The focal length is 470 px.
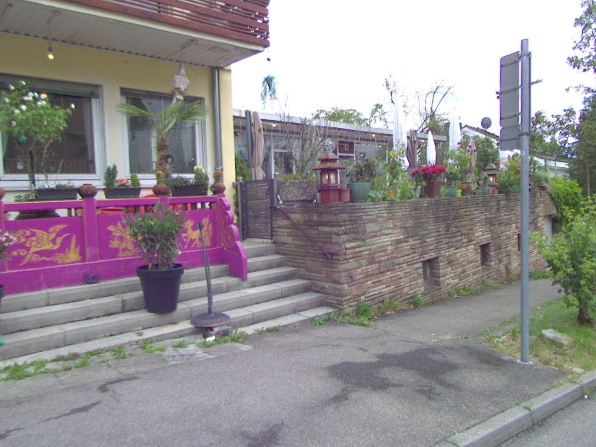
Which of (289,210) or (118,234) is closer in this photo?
(118,234)

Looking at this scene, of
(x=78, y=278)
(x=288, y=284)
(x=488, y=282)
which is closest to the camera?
(x=78, y=278)

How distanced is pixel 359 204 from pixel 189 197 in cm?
256

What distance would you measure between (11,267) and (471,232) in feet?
29.3

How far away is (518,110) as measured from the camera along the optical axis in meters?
5.12

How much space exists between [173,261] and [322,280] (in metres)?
2.45

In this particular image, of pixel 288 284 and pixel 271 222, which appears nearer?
pixel 288 284

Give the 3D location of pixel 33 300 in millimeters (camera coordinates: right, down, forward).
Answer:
(-2995, 839, 5188)

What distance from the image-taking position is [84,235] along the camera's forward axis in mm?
5773

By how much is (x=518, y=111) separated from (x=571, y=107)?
6.11 meters

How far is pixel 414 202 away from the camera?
858 centimetres

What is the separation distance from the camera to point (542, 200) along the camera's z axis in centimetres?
1533

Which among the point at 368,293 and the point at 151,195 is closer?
the point at 151,195

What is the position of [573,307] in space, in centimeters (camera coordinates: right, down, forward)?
(424, 124, 737)

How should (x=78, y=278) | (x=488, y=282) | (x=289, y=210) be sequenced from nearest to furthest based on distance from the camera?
1. (x=78, y=278)
2. (x=289, y=210)
3. (x=488, y=282)

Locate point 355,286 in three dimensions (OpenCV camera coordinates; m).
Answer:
(0.84, 0.90, 6.97)

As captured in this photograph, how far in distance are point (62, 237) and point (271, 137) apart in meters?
10.1

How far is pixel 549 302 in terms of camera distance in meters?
9.13

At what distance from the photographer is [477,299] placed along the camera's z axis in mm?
9232

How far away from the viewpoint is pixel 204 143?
8.83m

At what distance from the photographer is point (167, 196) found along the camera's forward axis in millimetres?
6464

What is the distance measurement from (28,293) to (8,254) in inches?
18.6

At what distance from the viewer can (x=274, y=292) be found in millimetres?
6763
